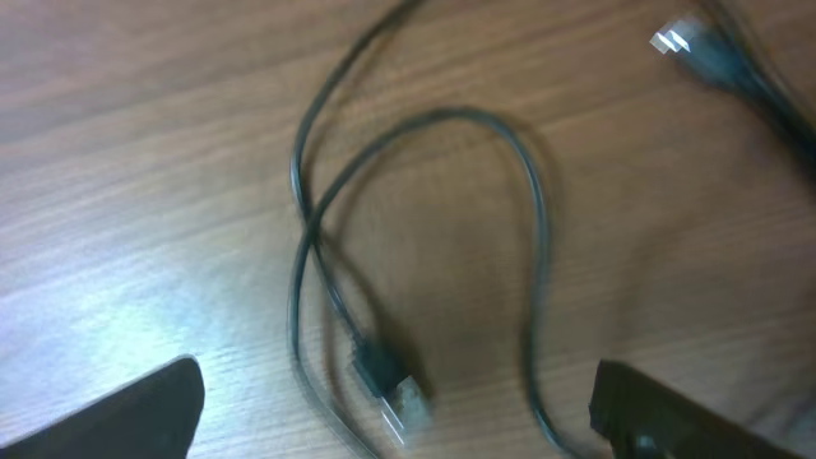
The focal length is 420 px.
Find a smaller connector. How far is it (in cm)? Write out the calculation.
Location: (389, 381)
Edges: (365, 341), (417, 429)
Apparent size = sqrt((417 - 365)^2 + (429 - 341)^2) = 102 px
True size: about 3.1 cm
Distance from the camera = focal length * true size / apparent size = 420 * 3.1 / 102 = 12.8 cm
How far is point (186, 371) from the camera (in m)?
0.09
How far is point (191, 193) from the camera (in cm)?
14.4
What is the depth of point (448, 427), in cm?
12.6
